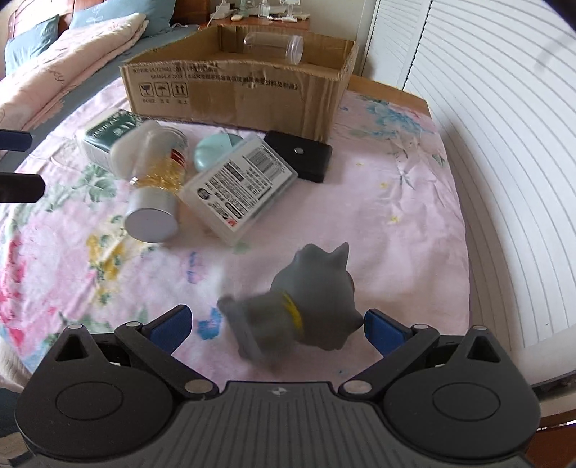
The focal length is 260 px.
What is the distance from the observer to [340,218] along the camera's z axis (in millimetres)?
208

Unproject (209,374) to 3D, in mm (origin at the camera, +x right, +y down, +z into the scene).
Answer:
(-40, 73, 140)

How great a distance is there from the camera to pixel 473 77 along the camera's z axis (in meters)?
0.32

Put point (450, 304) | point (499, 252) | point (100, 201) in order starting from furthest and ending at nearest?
point (499, 252) → point (100, 201) → point (450, 304)

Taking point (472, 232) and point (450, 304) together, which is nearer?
point (450, 304)

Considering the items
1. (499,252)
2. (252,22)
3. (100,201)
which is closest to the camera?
(100,201)

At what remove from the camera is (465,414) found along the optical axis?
0.130 feet

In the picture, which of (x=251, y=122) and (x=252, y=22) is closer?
(x=251, y=122)

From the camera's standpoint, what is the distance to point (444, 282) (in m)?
0.18

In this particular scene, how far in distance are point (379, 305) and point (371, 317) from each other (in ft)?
0.18

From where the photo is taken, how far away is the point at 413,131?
0.29m

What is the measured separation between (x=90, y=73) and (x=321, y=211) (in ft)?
3.10

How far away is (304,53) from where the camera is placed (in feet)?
1.20

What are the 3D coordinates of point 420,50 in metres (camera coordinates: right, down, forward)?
(0.381, -0.531, 0.502)

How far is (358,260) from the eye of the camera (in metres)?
0.19

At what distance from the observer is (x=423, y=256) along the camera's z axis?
0.19 metres

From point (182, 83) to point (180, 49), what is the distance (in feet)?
0.49

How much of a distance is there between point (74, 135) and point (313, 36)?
39.3 cm

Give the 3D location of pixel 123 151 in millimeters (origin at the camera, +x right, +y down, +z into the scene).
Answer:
(-135, -83, 193)

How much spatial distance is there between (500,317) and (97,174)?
52.4 cm

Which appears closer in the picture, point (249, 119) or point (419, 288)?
point (419, 288)

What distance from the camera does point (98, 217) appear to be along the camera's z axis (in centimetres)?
19.6

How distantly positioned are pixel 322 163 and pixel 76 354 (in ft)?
0.74
